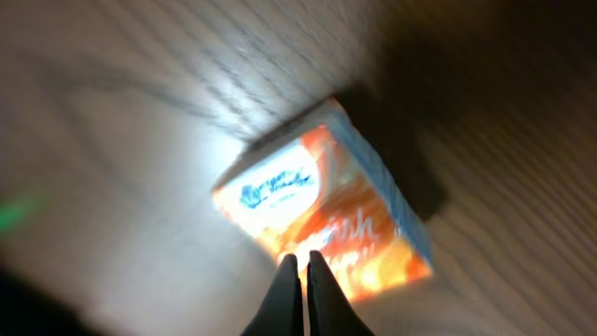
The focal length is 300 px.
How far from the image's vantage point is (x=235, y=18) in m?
0.113

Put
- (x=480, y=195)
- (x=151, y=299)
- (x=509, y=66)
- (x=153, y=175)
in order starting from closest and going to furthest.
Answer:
(x=509, y=66) → (x=480, y=195) → (x=153, y=175) → (x=151, y=299)

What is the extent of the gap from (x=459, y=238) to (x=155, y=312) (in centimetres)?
19.7

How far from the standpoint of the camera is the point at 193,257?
0.176m

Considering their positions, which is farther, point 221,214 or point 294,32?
point 221,214

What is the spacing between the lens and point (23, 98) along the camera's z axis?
0.476 feet

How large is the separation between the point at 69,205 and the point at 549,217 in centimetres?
24.5

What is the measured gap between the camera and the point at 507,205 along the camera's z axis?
130 mm

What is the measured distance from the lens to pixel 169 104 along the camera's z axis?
0.438ft

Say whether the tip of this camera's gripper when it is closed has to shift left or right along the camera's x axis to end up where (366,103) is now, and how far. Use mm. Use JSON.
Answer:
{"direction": "right", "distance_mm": 28}

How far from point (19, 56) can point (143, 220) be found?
9.5 cm

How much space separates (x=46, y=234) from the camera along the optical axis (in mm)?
189

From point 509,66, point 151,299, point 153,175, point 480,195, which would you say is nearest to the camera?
point 509,66

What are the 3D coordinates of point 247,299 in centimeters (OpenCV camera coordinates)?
(-3.0, 8.1, 18.5)

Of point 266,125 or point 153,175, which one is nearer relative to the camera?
point 266,125

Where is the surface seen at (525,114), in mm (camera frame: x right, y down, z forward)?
(86, -20, 112)

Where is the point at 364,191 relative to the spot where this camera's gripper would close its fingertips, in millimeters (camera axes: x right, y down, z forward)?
(24, -26, 13)

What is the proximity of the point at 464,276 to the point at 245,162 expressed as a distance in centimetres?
12.2

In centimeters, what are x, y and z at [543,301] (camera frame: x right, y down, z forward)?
(12.4, 6.7, 15.0)

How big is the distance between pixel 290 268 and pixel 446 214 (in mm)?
89

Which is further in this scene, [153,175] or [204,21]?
[153,175]

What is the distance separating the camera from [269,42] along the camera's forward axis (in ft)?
0.378

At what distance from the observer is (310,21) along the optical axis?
0.359ft

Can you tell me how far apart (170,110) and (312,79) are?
0.066 meters

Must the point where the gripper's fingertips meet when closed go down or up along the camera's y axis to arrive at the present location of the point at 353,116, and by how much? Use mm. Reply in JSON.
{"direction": "up", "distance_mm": 55}

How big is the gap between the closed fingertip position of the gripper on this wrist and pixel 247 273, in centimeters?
8.9

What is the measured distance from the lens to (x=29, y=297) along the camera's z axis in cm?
22.5
